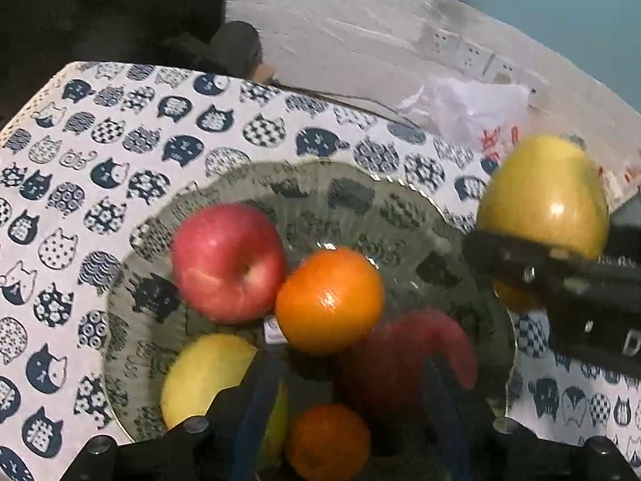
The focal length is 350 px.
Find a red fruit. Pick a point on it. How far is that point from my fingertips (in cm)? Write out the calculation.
Where the fingertips would meet: pixel (347, 359), depth ≈ 13.1 cm
Red fruit: pixel (227, 249), depth ≈ 18.1 cm
Ahead = object depth − fingertip depth = 18.1 − 13.1 = 5.0 cm
Right of the fingertips ≈ -6.6 cm
Down from the fingertips ≈ -4.6 cm
Straight-line distance = √(ahead² + right² + down²) = √(5.0² + (-6.6)² + (-4.6)²) = 9.5 cm
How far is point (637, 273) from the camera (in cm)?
7.5
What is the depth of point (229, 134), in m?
0.29
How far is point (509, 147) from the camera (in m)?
0.70
